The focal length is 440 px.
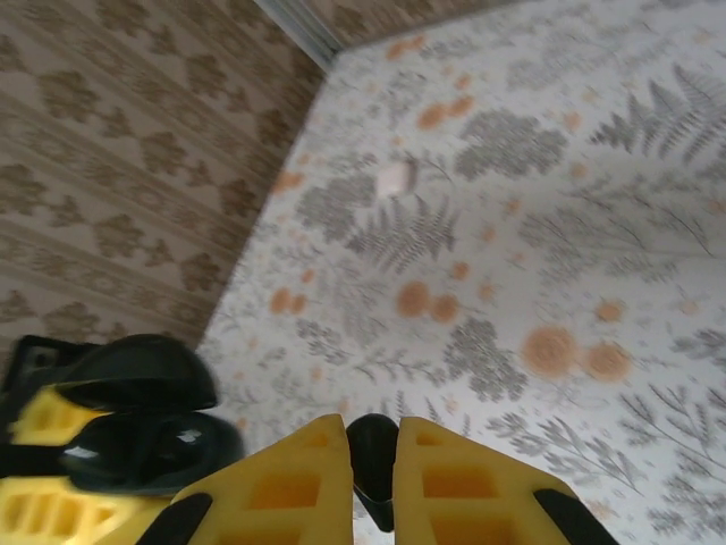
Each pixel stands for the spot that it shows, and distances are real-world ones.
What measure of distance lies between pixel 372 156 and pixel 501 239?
24.6cm

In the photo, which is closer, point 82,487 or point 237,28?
point 82,487

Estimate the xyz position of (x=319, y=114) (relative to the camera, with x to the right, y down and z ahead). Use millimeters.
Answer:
(-77, -260, 727)

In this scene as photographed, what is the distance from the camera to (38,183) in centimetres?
57.3

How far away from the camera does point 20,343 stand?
0.189 m

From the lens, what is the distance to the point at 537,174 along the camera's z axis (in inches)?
16.36

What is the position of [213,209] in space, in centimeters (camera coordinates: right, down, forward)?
(-25.5, -10.5, 73.9)

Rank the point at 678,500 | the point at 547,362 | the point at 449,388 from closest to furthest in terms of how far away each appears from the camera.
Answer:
the point at 678,500
the point at 547,362
the point at 449,388

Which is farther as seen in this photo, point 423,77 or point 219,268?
point 219,268

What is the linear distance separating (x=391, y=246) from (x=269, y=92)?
0.440 m

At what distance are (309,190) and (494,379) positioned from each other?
1.333 feet

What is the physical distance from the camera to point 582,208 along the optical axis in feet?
1.225

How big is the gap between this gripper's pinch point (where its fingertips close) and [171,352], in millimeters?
60

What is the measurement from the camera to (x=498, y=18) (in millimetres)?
538

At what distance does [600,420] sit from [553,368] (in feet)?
0.160

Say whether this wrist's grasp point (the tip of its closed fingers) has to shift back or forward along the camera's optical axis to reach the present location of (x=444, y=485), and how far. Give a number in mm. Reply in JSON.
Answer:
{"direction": "back", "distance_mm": 21}

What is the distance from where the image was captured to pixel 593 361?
1.055 feet

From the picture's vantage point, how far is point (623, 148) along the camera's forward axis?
371mm

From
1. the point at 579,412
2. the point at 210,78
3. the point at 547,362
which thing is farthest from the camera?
the point at 210,78

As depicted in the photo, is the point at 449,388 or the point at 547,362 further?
the point at 449,388

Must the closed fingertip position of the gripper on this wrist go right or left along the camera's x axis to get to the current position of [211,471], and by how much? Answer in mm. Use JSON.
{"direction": "left", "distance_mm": 41}

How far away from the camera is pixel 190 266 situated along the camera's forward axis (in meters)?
0.728

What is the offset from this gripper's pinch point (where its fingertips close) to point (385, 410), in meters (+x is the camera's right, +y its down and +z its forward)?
(0.017, 0.096, 0.328)

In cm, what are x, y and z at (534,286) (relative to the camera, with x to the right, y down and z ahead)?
(14.2, 1.2, 37.3)

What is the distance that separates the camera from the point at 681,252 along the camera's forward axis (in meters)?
0.313

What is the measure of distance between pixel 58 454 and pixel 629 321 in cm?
34.0

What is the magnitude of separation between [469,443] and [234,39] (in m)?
0.789
